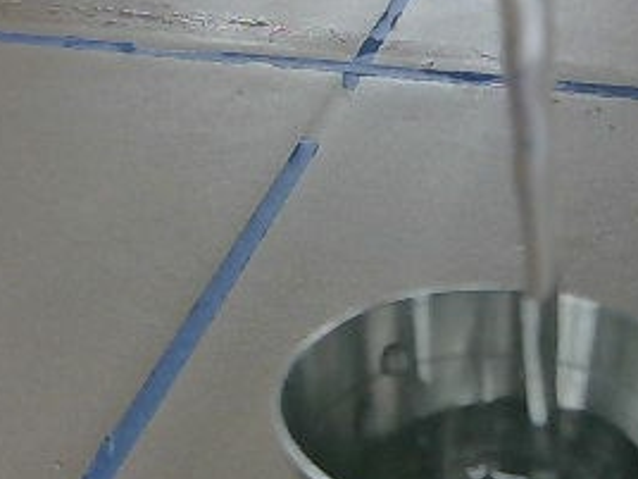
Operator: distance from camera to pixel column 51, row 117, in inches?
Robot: The camera is 22.4 inches from pixel column 51, row 117.
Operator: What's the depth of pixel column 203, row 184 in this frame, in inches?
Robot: Its depth is about 19.9 inches.
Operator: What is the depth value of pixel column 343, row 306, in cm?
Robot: Roughly 43.1 centimetres.
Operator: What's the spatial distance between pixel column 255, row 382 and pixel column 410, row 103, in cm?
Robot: Roughly 19.4 centimetres.
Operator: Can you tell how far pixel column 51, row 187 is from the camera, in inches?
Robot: I'd say 20.5 inches.
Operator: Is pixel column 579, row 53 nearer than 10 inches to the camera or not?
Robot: No.
